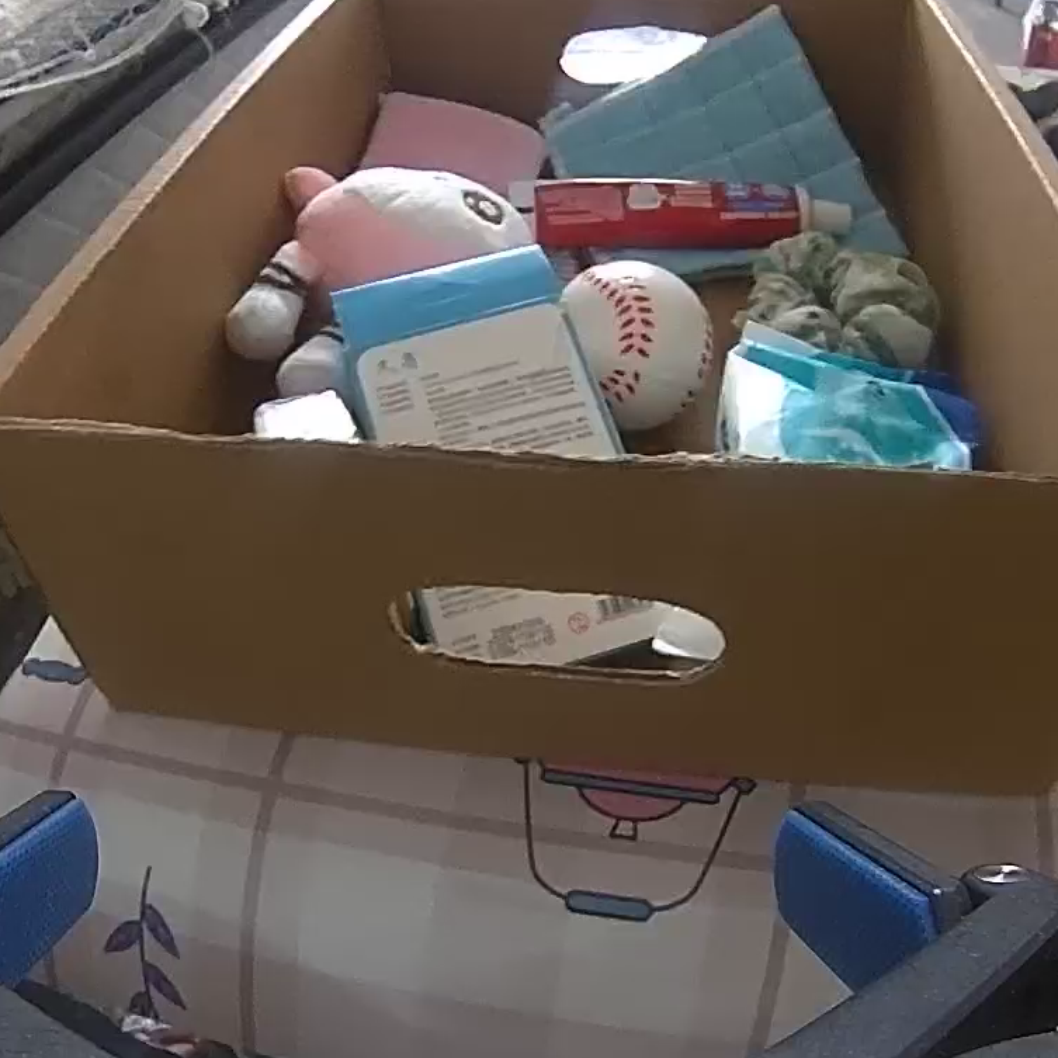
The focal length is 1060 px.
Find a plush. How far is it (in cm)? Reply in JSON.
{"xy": [392, 225], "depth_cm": 33.8}
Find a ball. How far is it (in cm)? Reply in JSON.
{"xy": [638, 337], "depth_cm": 31.8}
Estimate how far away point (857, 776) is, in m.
0.251
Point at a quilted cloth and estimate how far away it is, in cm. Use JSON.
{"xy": [729, 96], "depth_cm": 44.5}
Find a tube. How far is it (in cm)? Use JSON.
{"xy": [684, 208], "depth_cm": 41.2}
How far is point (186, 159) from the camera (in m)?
0.309
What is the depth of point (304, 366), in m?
0.319
